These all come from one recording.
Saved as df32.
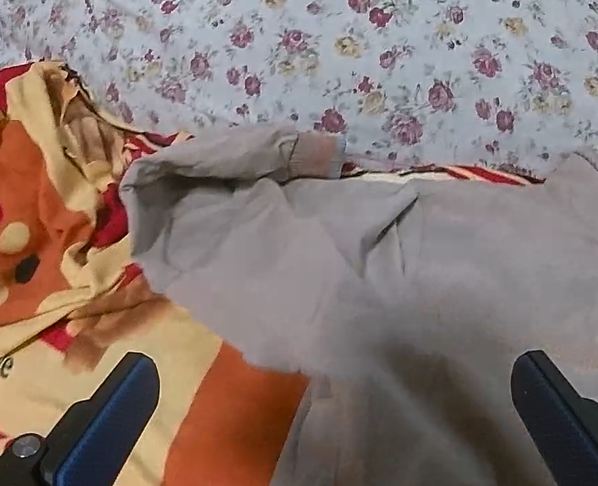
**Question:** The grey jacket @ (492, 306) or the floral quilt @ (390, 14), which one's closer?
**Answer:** grey jacket

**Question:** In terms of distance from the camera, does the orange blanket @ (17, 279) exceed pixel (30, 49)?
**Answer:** no

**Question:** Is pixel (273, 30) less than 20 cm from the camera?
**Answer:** no

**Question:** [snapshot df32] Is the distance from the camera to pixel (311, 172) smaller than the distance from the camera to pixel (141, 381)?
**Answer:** no

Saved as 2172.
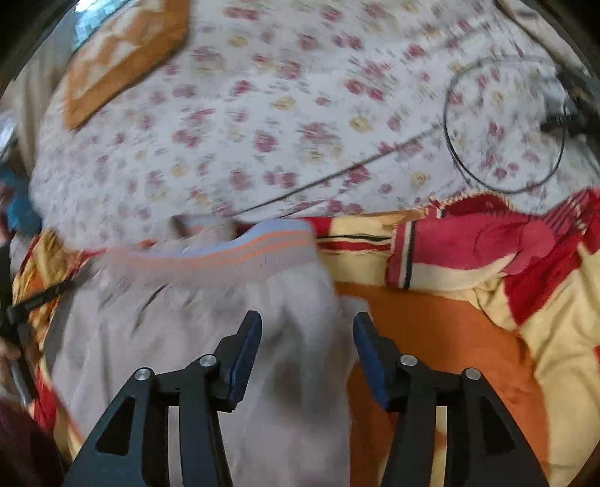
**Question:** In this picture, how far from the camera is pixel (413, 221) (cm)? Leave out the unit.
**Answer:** 23.5

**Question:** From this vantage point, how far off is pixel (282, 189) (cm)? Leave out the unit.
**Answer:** 28.3

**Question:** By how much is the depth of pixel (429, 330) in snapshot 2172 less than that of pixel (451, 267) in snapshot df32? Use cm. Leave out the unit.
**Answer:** 9.4

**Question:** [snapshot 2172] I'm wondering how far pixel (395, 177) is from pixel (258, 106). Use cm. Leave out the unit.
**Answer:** 20.0

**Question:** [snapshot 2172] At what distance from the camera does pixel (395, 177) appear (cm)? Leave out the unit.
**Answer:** 25.9

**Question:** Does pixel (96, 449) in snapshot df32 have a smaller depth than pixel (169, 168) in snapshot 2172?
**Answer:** yes

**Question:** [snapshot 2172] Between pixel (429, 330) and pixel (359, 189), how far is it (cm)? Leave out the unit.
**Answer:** 18.4

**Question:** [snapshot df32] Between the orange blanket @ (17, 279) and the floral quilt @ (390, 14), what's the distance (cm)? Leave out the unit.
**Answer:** 44.5

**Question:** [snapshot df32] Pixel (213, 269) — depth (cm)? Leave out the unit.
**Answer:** 26.0

